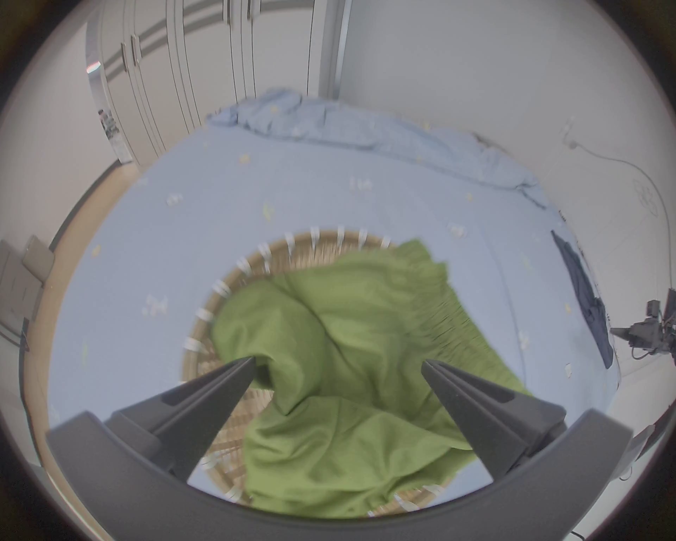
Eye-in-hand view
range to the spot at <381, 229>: 305 mm.
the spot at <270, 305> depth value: 135 mm.
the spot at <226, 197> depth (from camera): 307 mm.
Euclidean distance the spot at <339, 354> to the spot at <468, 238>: 354 mm.
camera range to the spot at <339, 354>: 160 mm.
